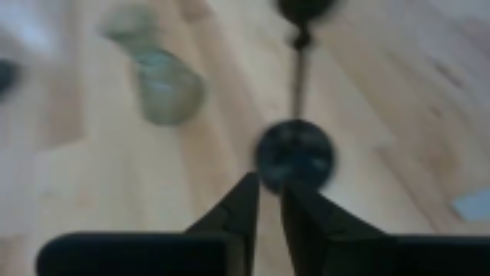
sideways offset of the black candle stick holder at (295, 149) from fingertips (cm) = 3 right
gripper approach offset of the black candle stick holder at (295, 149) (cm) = 8
